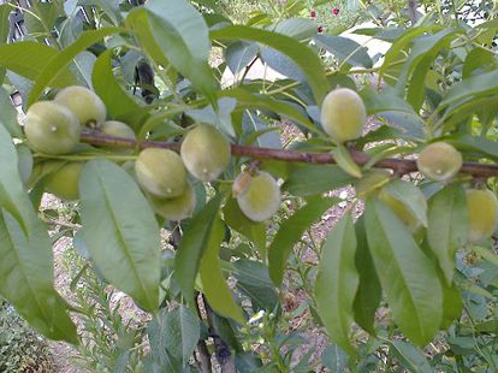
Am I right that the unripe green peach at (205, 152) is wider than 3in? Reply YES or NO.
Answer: NO.
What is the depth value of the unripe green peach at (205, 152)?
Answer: Approx. 51.5cm.
